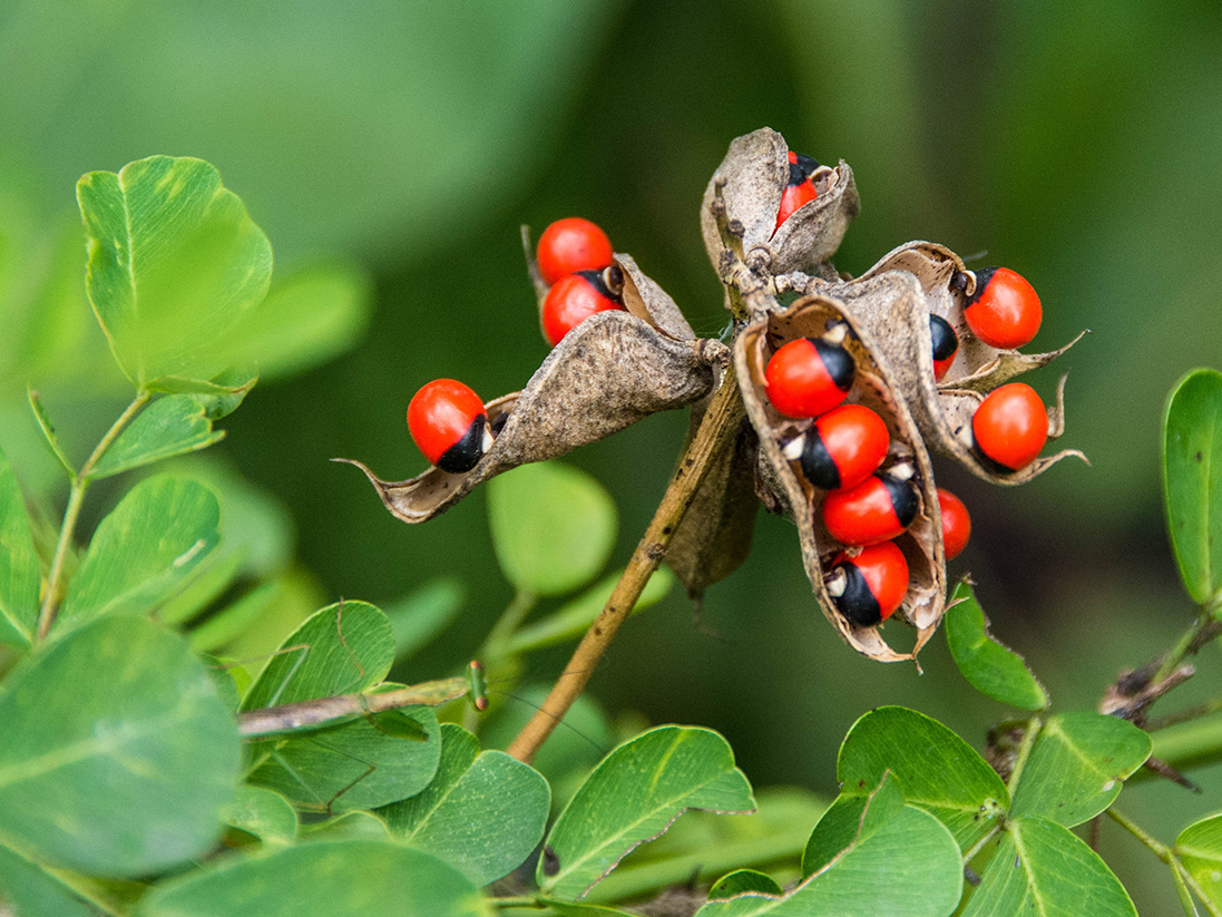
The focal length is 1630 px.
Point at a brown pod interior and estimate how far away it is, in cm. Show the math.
Location: (810, 495)
Endpoints: (784, 310), (917, 649)
Size in pixels = √((917 − 784)² + (649 − 310)²) = 364 px
True size ≈ 2.9 cm
Depth = focal length × true size / size in pixels = 1630 × 2.9 / 364 = 13.0 cm
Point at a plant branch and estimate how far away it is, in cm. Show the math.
Location: (639, 565)
Endpoints: (524, 762), (737, 368)
Size in pixels = √((737 − 524)² + (762 − 368)²) = 448 px
True size ≈ 3.6 cm
Depth = focal length × true size / size in pixels = 1630 × 3.6 / 448 = 13.1 cm
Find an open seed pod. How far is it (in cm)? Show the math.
Location: (575, 400)
Endpoints: (387, 507), (707, 340)
Size in pixels = √((707 − 387)² + (507 − 340)²) = 361 px
True size ≈ 2.9 cm
Depth = focal length × true size / size in pixels = 1630 × 2.9 / 361 = 13.1 cm
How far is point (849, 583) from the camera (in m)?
0.130
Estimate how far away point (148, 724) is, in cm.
9.6
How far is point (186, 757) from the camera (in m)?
0.095
